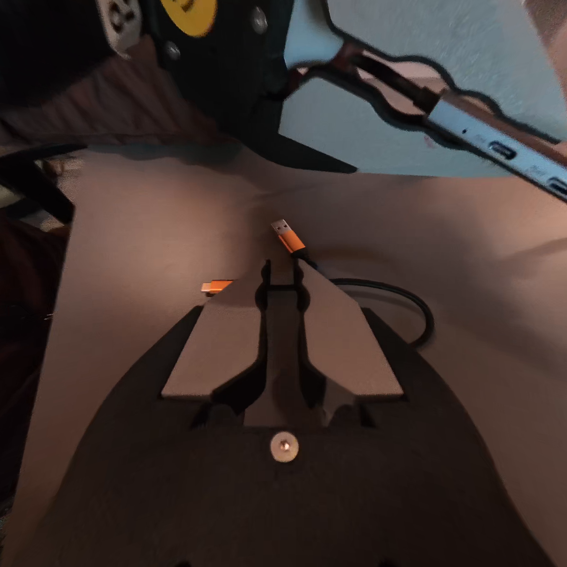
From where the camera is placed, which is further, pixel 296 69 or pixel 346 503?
pixel 296 69

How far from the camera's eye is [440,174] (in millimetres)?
101

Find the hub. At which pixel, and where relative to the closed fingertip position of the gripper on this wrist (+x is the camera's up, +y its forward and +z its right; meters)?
(490, 144), offset (0.030, -0.077, 0.066)

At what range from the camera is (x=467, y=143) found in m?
0.08

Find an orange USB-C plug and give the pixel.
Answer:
(216, 286)

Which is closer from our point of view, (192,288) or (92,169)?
(192,288)

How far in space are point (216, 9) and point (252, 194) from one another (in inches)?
4.56

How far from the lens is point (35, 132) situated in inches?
8.51

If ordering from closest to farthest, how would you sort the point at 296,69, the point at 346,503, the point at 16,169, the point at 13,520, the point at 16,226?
1. the point at 346,503
2. the point at 296,69
3. the point at 13,520
4. the point at 16,226
5. the point at 16,169

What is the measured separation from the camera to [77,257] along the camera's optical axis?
0.18m

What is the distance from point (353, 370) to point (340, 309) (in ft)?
0.09

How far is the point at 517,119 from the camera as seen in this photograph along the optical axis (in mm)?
78

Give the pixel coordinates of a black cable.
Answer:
[429, 319]

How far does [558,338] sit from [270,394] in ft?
0.63

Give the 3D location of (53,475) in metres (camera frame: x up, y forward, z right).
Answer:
(-0.112, 0.139, -0.135)

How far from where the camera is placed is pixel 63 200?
0.41 metres

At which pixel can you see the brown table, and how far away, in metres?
(153, 230), 0.190 metres

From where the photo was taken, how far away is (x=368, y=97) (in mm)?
90

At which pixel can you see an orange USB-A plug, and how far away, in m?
(288, 238), 0.175 m

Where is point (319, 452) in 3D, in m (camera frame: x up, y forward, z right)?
(-0.035, 0.049, 0.007)

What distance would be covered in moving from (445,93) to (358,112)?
1.15 inches

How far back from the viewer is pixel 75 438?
14.5cm
